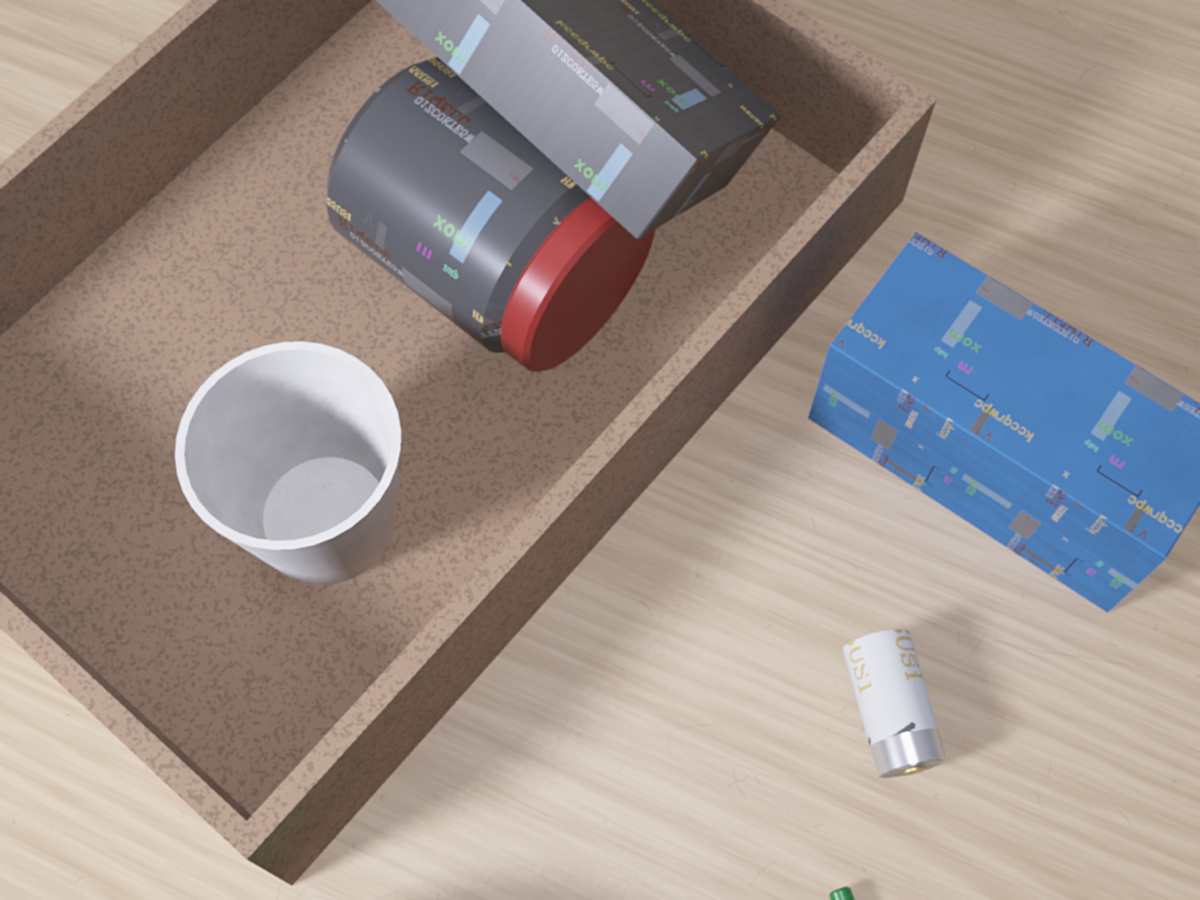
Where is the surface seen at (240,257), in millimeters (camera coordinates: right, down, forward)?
(-155, -83, 653)

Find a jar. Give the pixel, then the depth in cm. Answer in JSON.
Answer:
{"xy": [479, 219], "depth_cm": 56.4}

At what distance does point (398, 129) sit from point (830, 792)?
0.979ft

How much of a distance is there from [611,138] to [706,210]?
0.120 meters

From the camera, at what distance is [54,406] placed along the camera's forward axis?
0.627 metres

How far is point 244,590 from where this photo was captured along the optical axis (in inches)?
23.47

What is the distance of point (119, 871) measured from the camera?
0.559 m

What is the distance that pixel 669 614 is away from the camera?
594mm

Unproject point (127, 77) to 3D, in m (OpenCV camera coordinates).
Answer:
(-0.188, -0.148, 0.602)

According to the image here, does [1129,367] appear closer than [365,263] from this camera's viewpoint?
Yes

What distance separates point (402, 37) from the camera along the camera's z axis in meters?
0.696

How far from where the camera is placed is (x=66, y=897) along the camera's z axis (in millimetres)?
555

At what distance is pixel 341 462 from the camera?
61.2cm

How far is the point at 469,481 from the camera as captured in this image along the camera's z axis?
613mm

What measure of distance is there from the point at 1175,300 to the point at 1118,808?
21.9cm

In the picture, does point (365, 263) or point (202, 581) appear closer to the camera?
point (202, 581)

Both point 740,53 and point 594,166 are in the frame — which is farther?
point 740,53

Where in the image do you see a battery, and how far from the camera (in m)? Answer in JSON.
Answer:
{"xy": [894, 703], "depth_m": 0.554}

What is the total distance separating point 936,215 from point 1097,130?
0.087m
